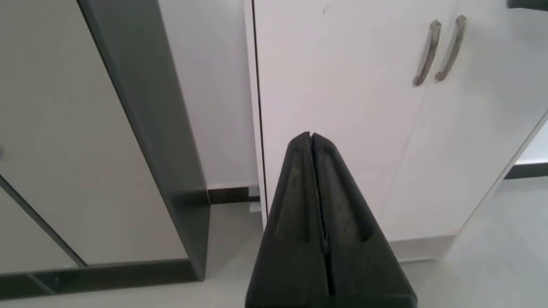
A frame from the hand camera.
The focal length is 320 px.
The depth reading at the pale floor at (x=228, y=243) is 108.9 cm.
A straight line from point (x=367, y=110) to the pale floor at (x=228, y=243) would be 72.5 cm long.
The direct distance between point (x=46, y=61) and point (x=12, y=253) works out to 60.6 cm.
